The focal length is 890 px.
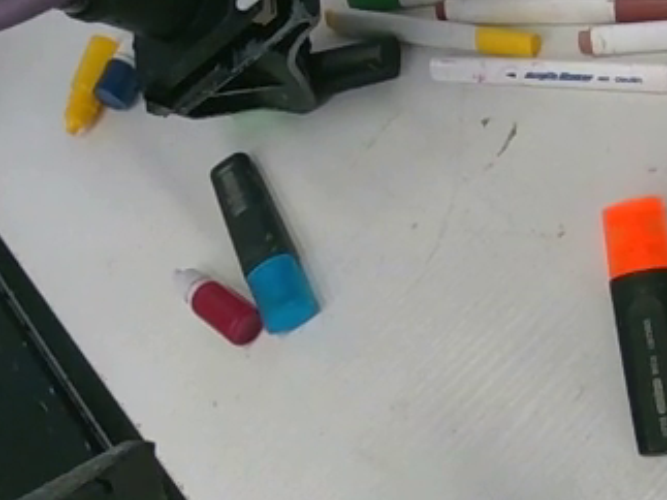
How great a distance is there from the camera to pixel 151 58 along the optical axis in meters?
0.404

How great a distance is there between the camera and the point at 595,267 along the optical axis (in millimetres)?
378

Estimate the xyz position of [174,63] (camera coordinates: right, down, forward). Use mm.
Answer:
(-65, -77, 392)

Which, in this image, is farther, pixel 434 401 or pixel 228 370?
pixel 228 370

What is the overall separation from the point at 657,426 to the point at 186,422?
0.235 metres

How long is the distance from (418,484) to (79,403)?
0.210m

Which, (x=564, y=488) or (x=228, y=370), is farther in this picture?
(x=228, y=370)

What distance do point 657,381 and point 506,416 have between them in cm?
6.8

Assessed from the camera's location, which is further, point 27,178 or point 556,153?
point 27,178

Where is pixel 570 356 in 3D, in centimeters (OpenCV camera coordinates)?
(10.1, 4.5, 36.9)

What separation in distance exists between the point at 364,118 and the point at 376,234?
66mm

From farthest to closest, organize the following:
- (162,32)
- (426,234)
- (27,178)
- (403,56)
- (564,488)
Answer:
(27,178) > (403,56) > (426,234) > (162,32) > (564,488)

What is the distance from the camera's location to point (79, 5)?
0.358 m

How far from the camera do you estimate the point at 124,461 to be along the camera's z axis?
0.439ft

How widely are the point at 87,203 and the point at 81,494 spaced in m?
0.443

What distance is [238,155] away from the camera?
0.485 metres

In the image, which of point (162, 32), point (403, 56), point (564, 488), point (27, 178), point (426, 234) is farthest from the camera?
point (27, 178)

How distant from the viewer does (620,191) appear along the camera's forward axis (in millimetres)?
386

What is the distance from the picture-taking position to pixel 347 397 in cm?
41.3

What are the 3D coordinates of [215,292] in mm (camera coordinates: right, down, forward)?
(-57, 22, 451)

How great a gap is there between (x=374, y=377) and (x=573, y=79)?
0.537ft

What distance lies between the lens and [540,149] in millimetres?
413

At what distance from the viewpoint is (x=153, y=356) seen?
1.567 ft
